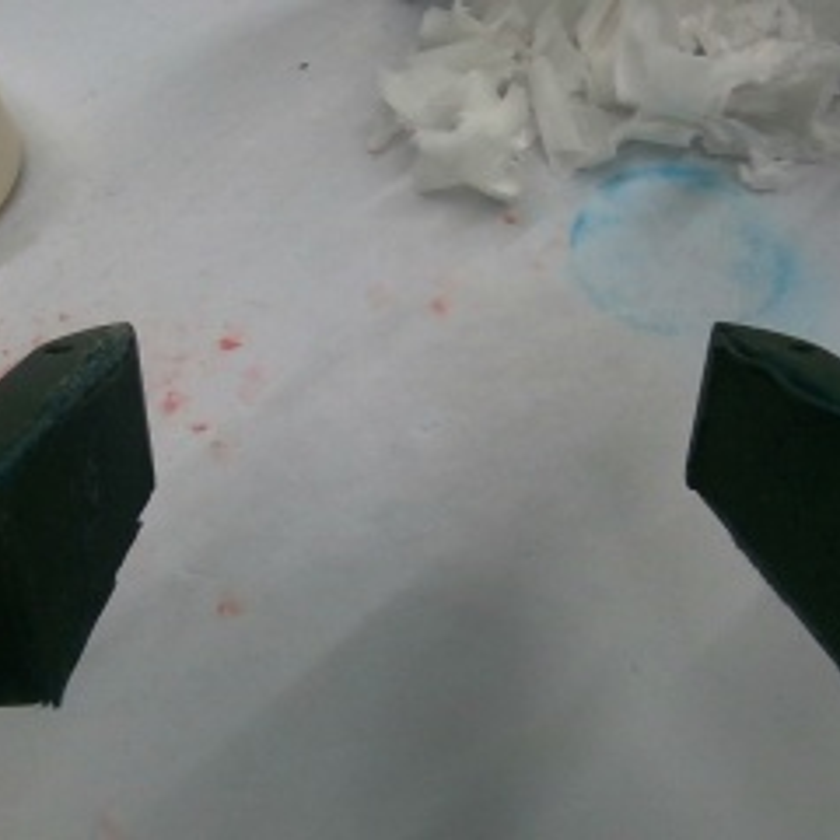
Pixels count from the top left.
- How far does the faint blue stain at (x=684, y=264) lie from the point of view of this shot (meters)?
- 0.160 m
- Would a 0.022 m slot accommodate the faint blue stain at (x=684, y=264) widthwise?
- no
